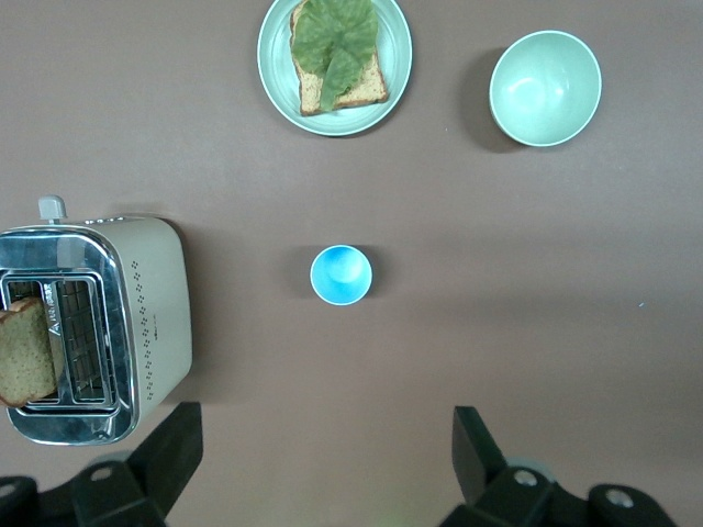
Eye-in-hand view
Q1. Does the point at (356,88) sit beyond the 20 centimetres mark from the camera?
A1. yes

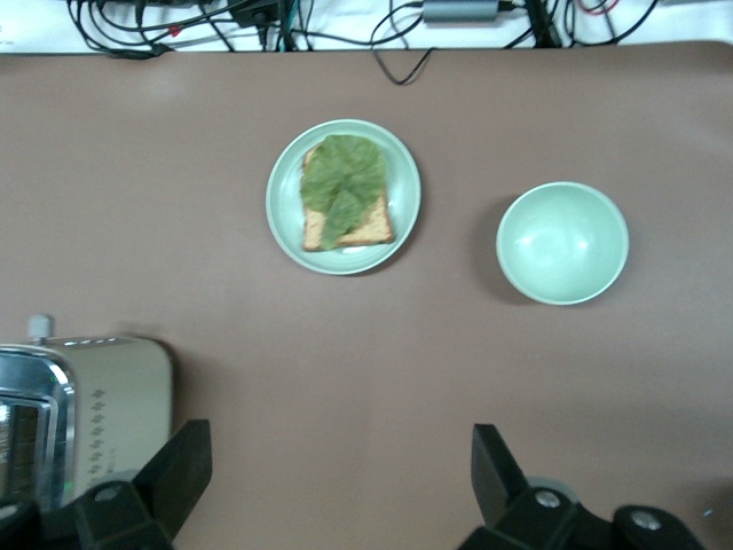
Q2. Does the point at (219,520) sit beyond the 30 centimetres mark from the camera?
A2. yes

